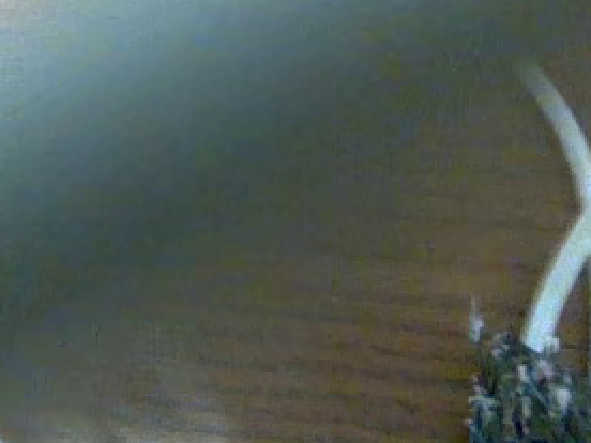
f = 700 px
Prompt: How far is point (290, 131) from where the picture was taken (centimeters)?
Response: 10.6 centimeters.

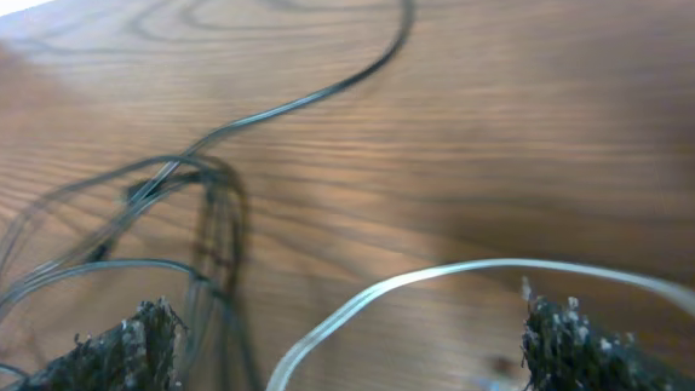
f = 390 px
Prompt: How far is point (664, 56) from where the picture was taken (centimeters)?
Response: 20.6 centimeters.

